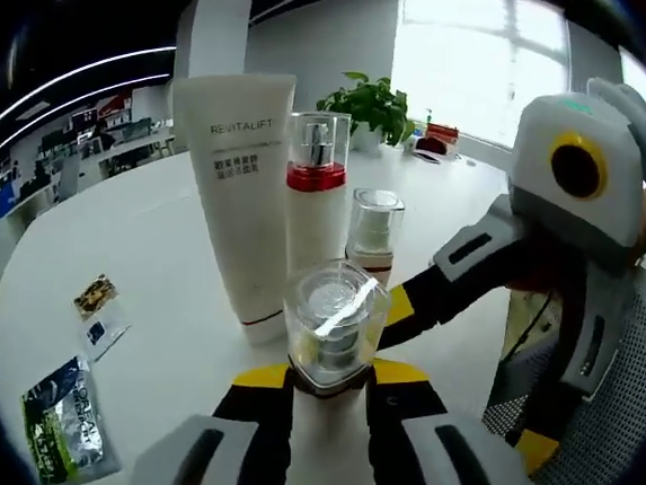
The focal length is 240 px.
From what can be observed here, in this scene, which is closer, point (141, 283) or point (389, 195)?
point (389, 195)

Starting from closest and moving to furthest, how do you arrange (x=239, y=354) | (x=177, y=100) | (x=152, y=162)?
(x=177, y=100), (x=239, y=354), (x=152, y=162)

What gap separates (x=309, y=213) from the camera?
0.150m

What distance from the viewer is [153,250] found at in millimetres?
277

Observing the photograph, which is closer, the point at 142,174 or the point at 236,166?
the point at 236,166

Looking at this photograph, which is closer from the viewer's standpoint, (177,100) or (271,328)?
(177,100)

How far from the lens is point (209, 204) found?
111mm

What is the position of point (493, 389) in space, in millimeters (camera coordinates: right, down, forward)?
(160, 137, 149)

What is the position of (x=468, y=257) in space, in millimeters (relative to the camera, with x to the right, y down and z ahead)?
(75, 7, 107)

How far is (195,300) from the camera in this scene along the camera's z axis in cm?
21.4

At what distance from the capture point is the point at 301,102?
2.618 m

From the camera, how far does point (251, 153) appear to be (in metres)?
0.111

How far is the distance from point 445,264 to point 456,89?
7.764ft

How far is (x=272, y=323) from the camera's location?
172 mm

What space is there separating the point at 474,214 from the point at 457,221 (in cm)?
9.1

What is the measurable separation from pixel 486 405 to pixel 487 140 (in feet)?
7.486

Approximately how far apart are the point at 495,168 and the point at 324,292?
1731 mm

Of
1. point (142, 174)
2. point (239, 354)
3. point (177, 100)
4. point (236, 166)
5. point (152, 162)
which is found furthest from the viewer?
point (152, 162)

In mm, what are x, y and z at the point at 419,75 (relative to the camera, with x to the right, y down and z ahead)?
(913, -1632, 1745)

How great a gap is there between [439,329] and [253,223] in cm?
19.2

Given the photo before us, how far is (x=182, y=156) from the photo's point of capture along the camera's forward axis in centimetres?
82.5

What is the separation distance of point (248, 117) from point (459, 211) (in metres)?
0.494

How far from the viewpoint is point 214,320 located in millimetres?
196
